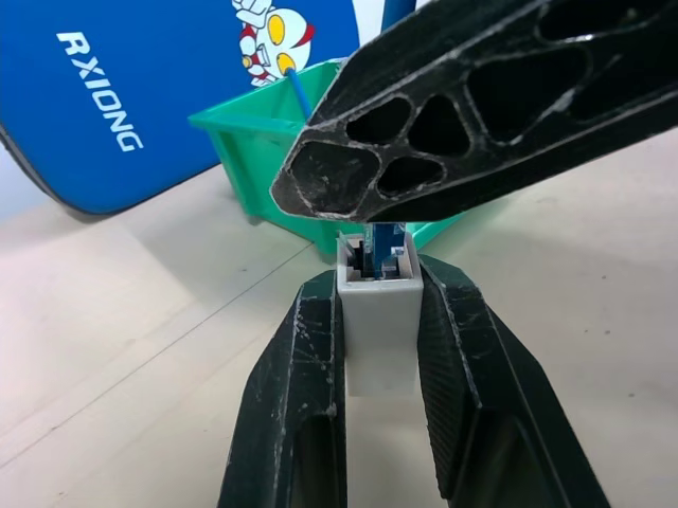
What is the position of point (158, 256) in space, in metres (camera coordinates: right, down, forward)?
(-0.120, 0.001, 0.277)

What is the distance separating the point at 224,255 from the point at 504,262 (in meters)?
0.16

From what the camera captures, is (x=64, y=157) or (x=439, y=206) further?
(x=64, y=157)

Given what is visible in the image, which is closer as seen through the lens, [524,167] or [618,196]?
[524,167]

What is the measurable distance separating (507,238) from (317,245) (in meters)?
0.10

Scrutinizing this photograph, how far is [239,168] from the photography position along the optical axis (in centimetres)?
24.1

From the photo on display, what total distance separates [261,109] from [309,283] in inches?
8.52

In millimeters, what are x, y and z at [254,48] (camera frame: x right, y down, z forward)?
(-78, -191, 382)

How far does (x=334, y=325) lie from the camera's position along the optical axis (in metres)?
0.07

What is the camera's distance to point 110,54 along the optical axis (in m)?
0.31

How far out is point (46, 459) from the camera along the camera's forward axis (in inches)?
5.99

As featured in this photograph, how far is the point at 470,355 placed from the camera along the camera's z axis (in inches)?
2.48

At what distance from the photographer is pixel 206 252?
0.27m

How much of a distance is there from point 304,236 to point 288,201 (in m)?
0.17

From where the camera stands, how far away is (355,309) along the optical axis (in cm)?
8.3

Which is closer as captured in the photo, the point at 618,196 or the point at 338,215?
the point at 338,215

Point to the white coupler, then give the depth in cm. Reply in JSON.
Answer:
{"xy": [379, 316], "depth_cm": 8.4}

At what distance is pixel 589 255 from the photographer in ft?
0.57
